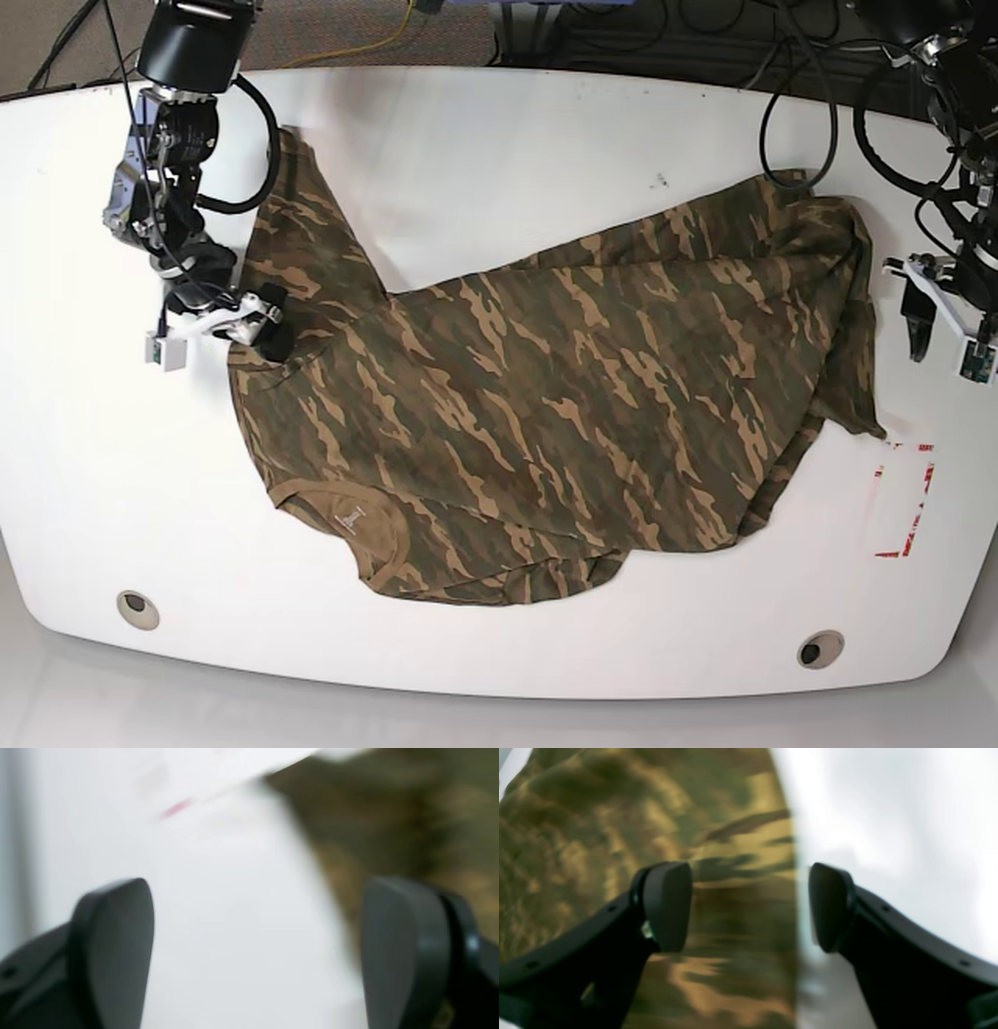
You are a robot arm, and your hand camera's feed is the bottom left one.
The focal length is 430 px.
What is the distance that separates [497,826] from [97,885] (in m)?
0.308

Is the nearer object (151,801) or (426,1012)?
(426,1012)

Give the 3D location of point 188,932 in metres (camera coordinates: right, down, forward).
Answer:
(-0.045, 0.034, 0.320)

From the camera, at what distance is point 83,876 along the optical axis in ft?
1.287

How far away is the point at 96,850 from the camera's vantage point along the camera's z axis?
1.285ft

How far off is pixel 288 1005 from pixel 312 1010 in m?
0.016

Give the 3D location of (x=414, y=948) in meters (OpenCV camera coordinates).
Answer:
(0.031, 0.011, 0.077)

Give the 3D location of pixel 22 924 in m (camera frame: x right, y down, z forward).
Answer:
(-0.230, 0.038, 0.443)

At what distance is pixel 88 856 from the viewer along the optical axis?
396mm

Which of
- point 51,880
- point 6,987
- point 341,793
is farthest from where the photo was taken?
point 51,880

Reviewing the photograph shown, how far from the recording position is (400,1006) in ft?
0.265

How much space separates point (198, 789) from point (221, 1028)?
18.3cm

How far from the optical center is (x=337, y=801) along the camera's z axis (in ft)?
0.932

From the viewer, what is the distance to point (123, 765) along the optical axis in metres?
0.398

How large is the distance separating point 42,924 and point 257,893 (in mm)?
231

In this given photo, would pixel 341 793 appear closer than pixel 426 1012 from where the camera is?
No

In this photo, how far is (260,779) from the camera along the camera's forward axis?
0.319m

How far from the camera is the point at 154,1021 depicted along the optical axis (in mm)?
317

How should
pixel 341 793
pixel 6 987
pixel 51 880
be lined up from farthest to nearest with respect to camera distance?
pixel 51 880, pixel 341 793, pixel 6 987

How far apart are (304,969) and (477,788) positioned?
0.478 ft

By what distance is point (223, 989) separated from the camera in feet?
0.964

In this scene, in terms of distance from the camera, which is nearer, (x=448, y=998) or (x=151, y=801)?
(x=448, y=998)

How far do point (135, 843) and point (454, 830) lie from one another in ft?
0.805
